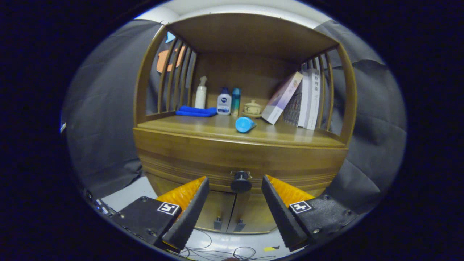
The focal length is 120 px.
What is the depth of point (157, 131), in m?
0.209
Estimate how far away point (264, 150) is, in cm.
20.5
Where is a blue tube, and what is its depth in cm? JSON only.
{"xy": [245, 124], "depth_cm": 22.8}
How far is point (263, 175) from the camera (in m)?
0.222
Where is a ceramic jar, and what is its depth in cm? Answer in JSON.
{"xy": [252, 108], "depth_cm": 45.8}
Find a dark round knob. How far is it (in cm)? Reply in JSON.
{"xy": [241, 182], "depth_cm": 18.4}
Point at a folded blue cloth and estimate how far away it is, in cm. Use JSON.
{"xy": [195, 111], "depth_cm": 40.5}
